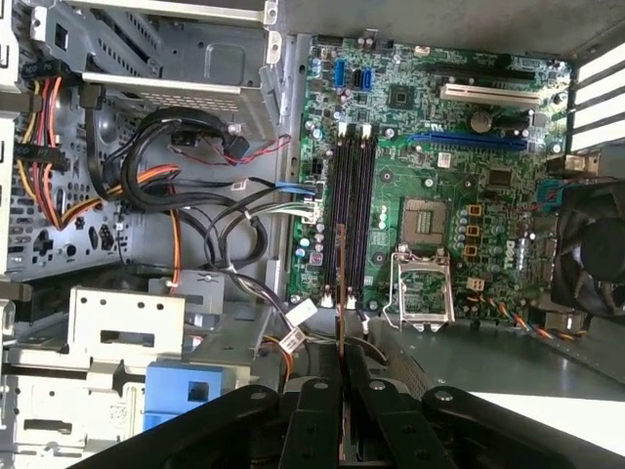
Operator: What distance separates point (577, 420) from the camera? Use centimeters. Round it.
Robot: 22 centimeters
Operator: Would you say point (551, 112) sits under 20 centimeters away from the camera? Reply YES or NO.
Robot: NO
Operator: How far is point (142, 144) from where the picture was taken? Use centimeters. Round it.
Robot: 24 centimeters
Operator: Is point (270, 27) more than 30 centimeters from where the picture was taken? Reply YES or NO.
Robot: NO
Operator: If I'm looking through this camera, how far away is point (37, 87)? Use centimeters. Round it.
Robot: 20 centimeters
